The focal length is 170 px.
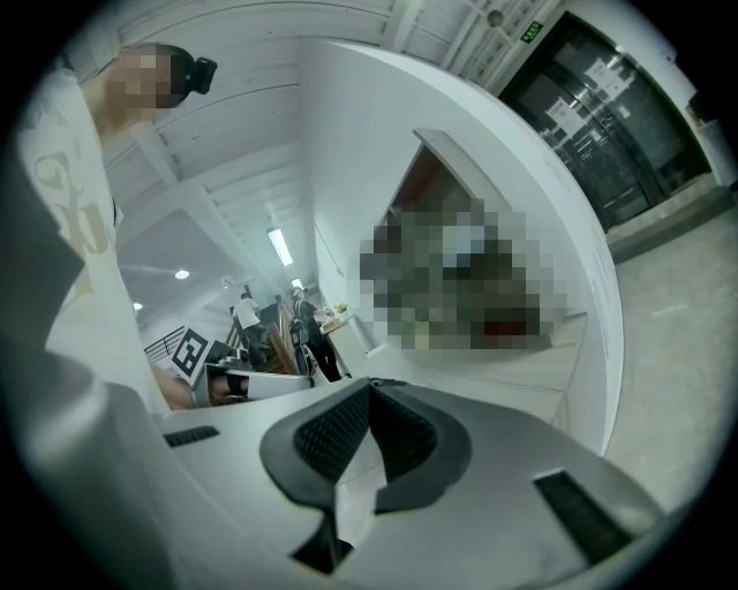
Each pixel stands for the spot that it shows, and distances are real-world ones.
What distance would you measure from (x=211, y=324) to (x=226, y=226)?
244.4 centimetres

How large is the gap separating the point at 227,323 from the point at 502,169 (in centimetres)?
503.9

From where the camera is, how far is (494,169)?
0.34 meters

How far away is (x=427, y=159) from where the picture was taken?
397mm

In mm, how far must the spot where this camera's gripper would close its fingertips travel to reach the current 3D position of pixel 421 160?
517

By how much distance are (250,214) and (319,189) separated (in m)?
1.13

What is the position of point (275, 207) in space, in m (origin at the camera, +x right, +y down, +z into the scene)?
(-1.264, -1.118, 2.066)

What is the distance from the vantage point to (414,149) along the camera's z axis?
0.51 m

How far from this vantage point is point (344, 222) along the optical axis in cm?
138.1

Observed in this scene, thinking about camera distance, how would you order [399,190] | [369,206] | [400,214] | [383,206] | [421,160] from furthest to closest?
1. [369,206]
2. [383,206]
3. [400,214]
4. [399,190]
5. [421,160]

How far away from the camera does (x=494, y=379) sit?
316mm

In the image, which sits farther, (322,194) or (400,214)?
(322,194)

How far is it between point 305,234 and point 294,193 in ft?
3.07

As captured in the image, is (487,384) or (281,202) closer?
(487,384)

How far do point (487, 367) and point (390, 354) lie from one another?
72.6 cm

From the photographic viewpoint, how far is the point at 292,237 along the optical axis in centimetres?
280.8

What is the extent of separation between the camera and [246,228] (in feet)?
6.91

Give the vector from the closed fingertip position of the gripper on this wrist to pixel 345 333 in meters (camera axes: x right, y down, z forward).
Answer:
(-0.275, 0.479, 1.983)

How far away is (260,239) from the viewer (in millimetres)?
2445

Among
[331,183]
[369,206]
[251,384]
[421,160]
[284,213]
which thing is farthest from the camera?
[284,213]

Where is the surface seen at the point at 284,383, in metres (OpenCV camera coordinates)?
(-0.098, 0.108, 0.177)

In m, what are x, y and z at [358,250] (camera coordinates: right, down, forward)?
(-0.082, -0.318, 1.364)

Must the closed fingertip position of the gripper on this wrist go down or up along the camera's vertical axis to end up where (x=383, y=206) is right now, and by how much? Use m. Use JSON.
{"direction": "up", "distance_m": 0.482}

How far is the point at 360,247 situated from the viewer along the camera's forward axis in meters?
1.29

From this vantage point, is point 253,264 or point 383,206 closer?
point 383,206

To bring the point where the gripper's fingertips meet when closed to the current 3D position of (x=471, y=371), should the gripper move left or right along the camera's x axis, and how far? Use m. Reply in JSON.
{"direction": "right", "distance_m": 0.283}

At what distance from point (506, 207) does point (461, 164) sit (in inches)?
6.10
